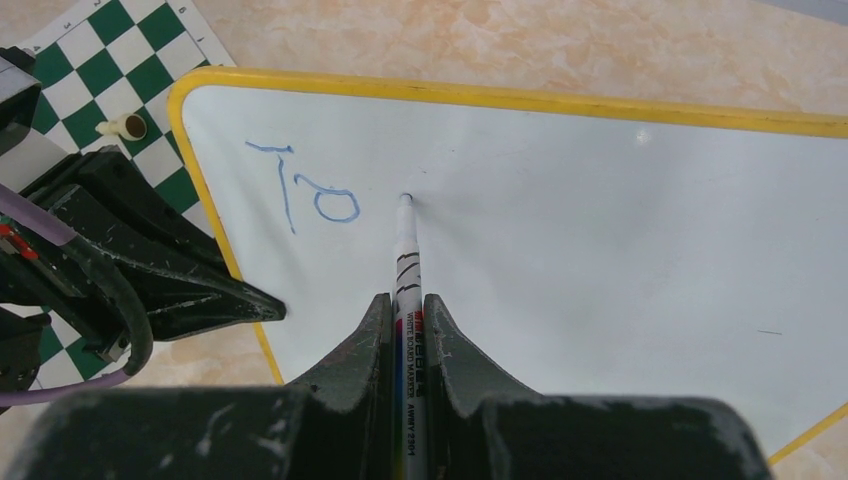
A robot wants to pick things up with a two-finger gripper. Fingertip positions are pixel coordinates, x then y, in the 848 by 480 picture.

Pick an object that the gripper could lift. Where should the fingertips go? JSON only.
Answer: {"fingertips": [[124, 101], [129, 164]]}

